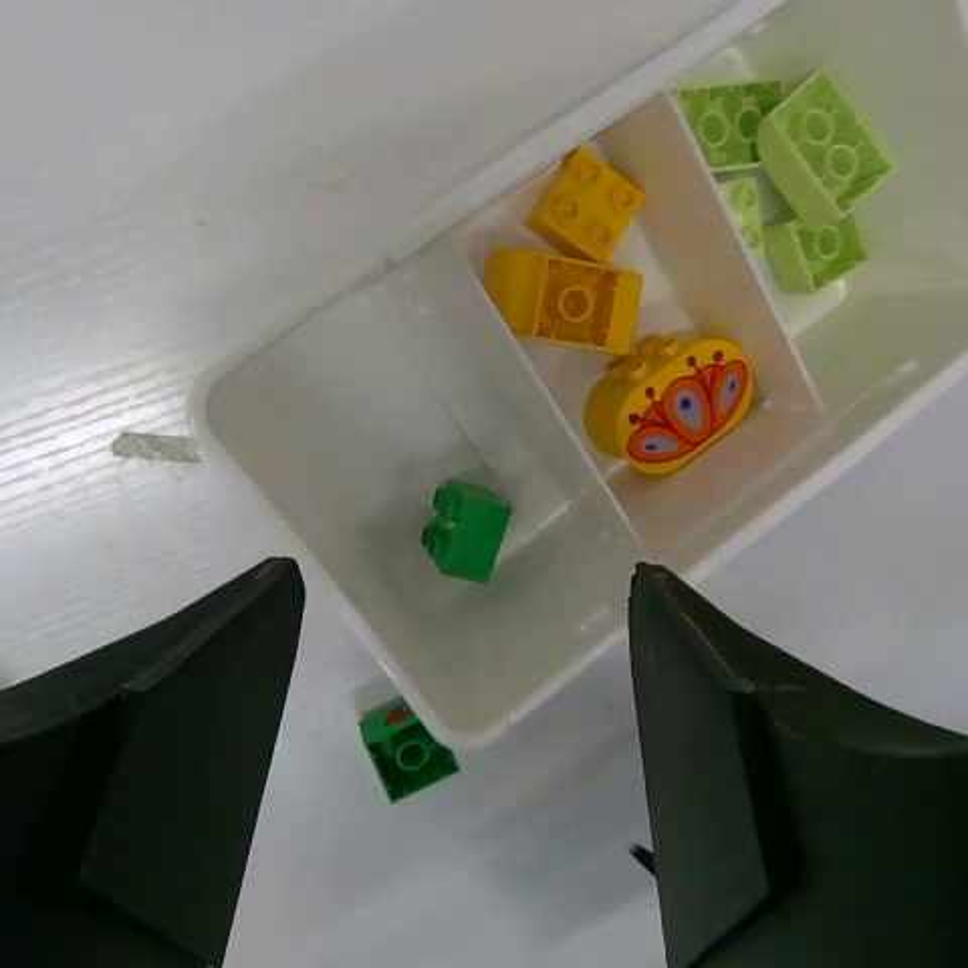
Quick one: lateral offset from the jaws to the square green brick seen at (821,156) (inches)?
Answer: right by 5.2
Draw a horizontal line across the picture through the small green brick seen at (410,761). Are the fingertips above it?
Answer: yes
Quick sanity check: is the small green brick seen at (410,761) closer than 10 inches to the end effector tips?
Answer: yes
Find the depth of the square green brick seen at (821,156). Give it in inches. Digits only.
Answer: 11.7
